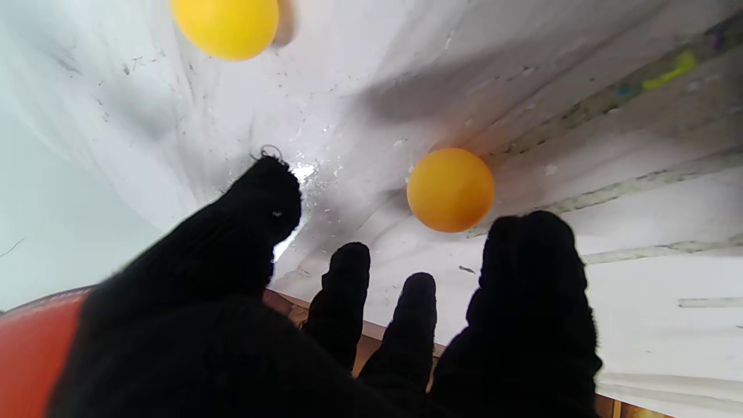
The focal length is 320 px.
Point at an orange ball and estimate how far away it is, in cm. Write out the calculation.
Position in the image: (450, 183)
Endpoints: (412, 171), (489, 210)
Size in the image = √((489 - 412)² + (210 - 171)²) = 86 px
Actual size ≈ 3.9 cm
Depth = focal length × actual size / size in the image = 320 × 3.9 / 86 = 14.5 cm
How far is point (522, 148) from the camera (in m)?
0.137
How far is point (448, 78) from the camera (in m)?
0.128
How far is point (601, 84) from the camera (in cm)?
10.4
